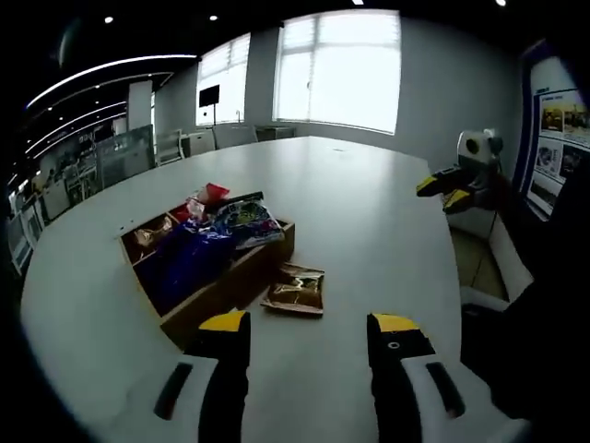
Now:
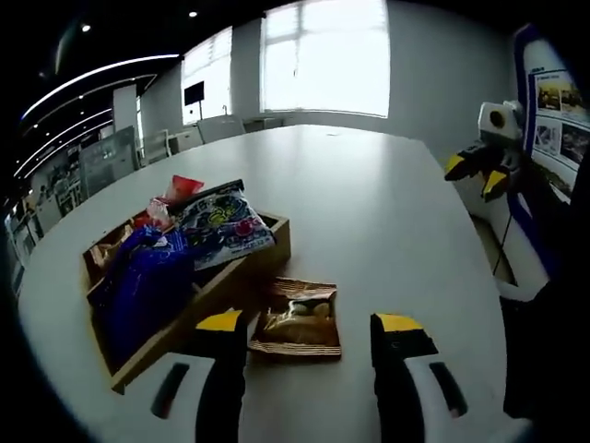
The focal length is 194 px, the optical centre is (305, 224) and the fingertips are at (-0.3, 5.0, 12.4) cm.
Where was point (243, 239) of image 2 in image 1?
[264, 233]
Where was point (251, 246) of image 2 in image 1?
[269, 238]
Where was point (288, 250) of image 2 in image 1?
[292, 246]
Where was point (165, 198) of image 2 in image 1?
[198, 200]
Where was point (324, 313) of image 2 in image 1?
[313, 287]
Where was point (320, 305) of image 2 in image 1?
[311, 282]
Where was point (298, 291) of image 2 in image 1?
[297, 272]
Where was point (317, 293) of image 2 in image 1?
[310, 274]
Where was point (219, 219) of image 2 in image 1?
[246, 219]
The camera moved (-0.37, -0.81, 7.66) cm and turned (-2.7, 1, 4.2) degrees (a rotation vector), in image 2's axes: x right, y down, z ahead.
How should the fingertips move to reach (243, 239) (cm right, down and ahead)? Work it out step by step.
Same point in image 1: (264, 233)
Lens distortion: small
With the camera's turn undone = (264, 233) rotated by (2.7, -1, -4.2) degrees = (261, 227)
Shift in x = 261 - 243 = 18 px
Pixels from centre = 261 - 305 = -44 px
Depth = (focal length * move right - pixels from centre * move ahead) / shift = (194 * (-0.37) - (-44) * 7.66) / 18 = (-71.78 - (-337.04)) / 18 = 265.26 / 18 = 14.7 cm
Right of the camera: about -4.9 cm
Down from the camera: about 1.1 cm
Offset = (right, down, depth) - fingertips = (-4.9, 1.1, 14.7) - (-0.3, 5.0, 12.4) = (-4.6, -3.9, 2.3) cm
Between the fingers? no
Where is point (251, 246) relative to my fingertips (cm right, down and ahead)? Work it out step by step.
Same point in image 1: (269, 238)
Lens distortion: too large to triangulate
Depth by eye: about 13.9 cm
Right of the camera = (x - centre x) * depth / focal length = (251 - 305) * 13.9 / 194 = -3.9 cm
Down from the camera = (y - centre y) * depth / focal length = (246 - 224) * 13.9 / 194 = 1.6 cm
Offset = (right, down, depth) - fingertips = (-3.9, 1.6, 13.9) - (-0.3, 5.0, 12.4) = (-3.6, -3.4, 1.5) cm
Between the fingers? no
